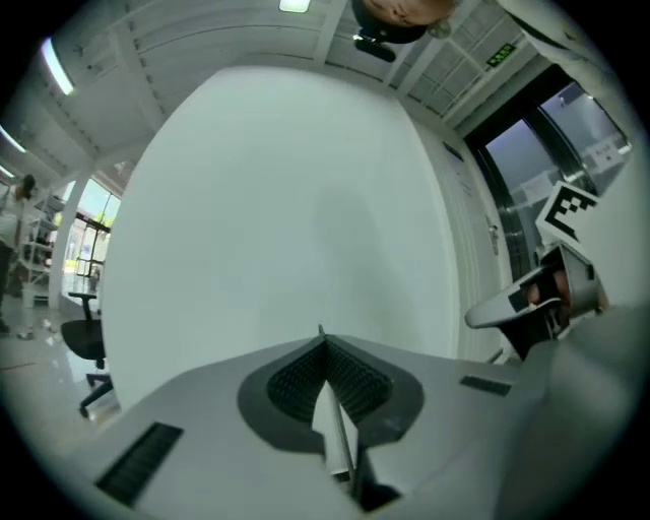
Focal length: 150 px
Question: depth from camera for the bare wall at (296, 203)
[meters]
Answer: 0.445 meters

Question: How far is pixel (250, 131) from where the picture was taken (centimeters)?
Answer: 44.6 centimeters

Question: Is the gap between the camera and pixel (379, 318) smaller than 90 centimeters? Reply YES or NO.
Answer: YES

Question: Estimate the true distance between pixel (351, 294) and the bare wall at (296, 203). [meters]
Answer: 0.321 meters

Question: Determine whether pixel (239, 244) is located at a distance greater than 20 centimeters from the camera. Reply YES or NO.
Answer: YES

